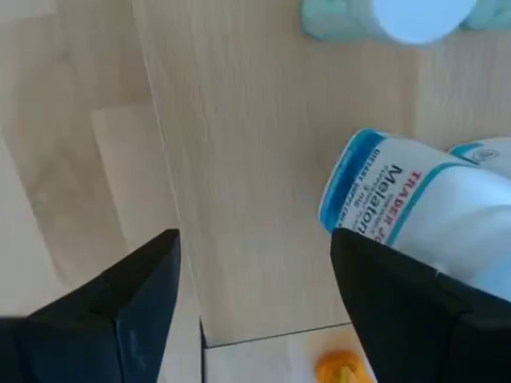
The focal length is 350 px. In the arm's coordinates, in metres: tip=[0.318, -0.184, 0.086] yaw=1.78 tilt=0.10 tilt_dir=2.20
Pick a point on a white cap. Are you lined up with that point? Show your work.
White cap: pixel (413, 21)
Where the gripper would land: (231, 194)
Error right in the image ≈ 0.034 m
Error up in the image ≈ 0.064 m
Image right, in the arm's axes = (cos(yaw), sin(yaw)) = (cos(1.78), sin(1.78)) = (-0.208, 0.978)
Image up, in the arm's axes = (-sin(yaw), cos(yaw)) = (-0.978, -0.208)
Move = error right × image right + error up × image up = 0.034 × (-0.208, 0.978) + 0.064 × (-0.978, -0.208) = (-0.070, 0.020) m
Goal = tip + move = (0.318, -0.184) + (-0.070, 0.020) = (0.248, -0.164) m
Distance to move = √((-0.070)² + 0.020²) = 0.073 m
Lined up (within 0.02 m)? 0.073 ≥ 0.02, so no
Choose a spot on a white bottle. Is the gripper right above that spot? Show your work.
White bottle: pixel (410, 196)
Where the gripper would land: (231, 194)
Error right in the image ≈ 0.054 m
Error up in the image ≈ 0.014 m
Image right, in the arm's axes = (cos(yaw), sin(yaw)) = (cos(1.78), sin(1.78)) = (-0.208, 0.978)
Image up, in the arm's axes = (-sin(yaw), cos(yaw)) = (-0.978, -0.208)
Move = error right × image right + error up × image up = 0.054 × (-0.208, 0.978) + 0.014 × (-0.978, -0.208) = (-0.025, 0.050) m
Goal = tip + move = (0.318, -0.184) + (-0.025, 0.050) = (0.293, -0.134) m
Distance to move = √((-0.025)² + 0.050²) = 0.056 m
Lined up (within 0.02 m)? 0.056 ≥ 0.02, so no
